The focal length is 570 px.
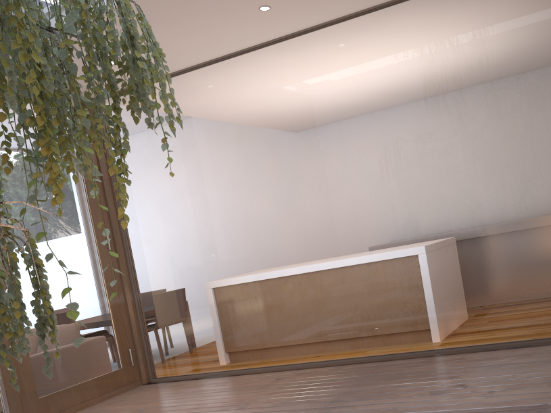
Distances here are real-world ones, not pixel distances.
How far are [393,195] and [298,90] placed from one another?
3.51 ft

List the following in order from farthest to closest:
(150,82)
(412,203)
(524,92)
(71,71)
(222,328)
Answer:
(222,328) → (412,203) → (524,92) → (150,82) → (71,71)

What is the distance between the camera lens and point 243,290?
4723 millimetres

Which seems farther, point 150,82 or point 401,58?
point 401,58

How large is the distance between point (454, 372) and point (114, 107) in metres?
2.44

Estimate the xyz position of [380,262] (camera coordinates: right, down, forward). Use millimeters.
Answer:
(735, 397, 4040)

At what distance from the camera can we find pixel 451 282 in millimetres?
3737

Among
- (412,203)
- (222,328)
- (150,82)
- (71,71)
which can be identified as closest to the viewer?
(71,71)

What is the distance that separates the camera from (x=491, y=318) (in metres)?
3.58

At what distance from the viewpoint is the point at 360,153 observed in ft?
13.5

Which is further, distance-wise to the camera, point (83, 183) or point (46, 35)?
point (83, 183)

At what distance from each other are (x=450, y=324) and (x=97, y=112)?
9.33 ft

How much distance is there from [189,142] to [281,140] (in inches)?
33.5

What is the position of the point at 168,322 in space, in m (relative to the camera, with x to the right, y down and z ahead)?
(-0.86, 0.98, 5.16)

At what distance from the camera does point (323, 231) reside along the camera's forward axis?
429 cm

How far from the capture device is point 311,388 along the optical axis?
147 inches

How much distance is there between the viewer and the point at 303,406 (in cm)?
334

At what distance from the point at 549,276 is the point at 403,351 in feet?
3.90

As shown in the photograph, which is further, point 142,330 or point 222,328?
point 142,330

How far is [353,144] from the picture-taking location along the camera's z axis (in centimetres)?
413

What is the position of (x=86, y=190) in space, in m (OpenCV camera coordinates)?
(-1.47, -0.11, 5.26)

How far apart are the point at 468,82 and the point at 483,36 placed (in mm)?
300

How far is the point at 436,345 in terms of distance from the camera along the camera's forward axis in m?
3.81
